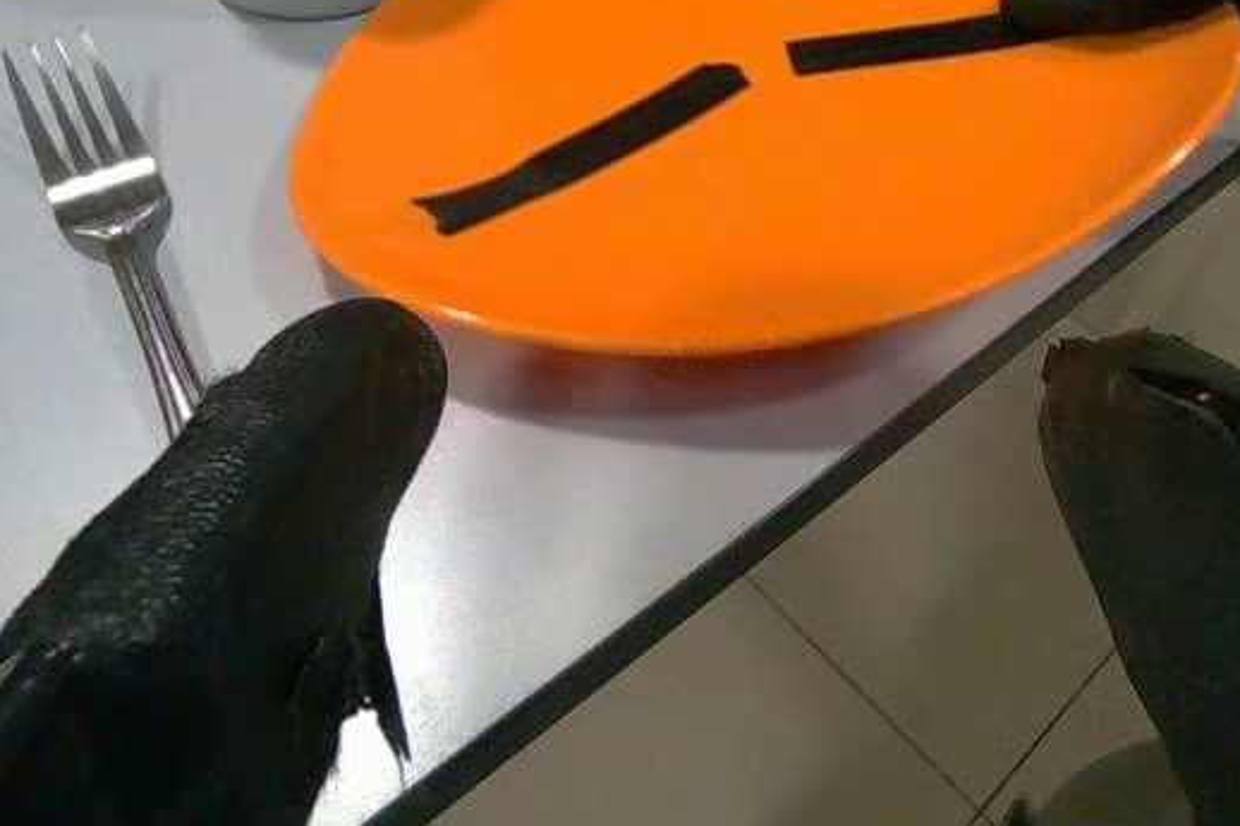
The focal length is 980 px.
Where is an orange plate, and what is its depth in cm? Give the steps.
Position in the image: (836, 202)
Opposite edges: (340, 54), (1184, 155)
Apparent size = √((1184 - 340)² + (155 - 54)²) = 850 px
Real size ≈ 21.6 cm
Distance from the camera = focal length · real size / apparent size = 980 · 21.6 / 850 = 24.9 cm
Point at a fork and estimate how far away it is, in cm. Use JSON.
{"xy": [108, 199], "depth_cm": 24.8}
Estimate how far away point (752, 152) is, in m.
0.256
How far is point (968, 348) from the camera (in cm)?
22.2
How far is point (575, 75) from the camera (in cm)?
28.2
